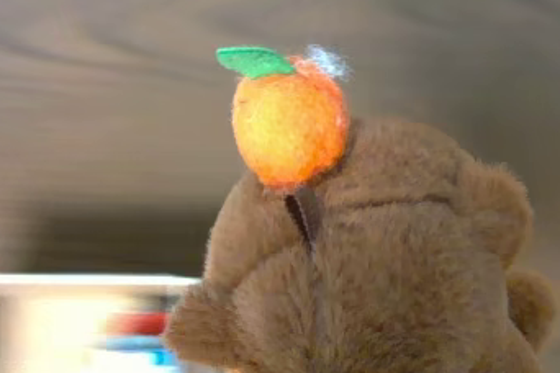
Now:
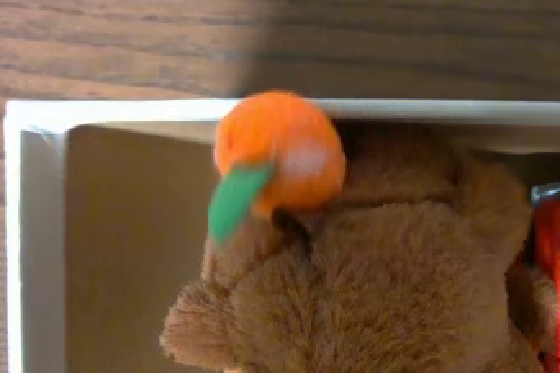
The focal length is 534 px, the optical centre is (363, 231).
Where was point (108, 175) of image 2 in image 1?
out of view
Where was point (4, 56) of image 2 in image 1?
out of view
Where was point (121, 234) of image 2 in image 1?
out of view
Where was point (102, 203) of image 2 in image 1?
out of view
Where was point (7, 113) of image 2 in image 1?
out of view
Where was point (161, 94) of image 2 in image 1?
out of view
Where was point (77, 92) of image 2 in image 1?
out of view
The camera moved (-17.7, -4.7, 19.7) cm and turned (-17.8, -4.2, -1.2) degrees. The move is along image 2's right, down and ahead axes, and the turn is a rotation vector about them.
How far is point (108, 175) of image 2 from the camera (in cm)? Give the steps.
Same point in image 1: out of view, so can't triangulate
Depth ≈ 11.5 cm
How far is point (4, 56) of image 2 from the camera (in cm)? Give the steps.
Same point in image 1: out of view, so can't triangulate
Depth ≈ 20.1 cm
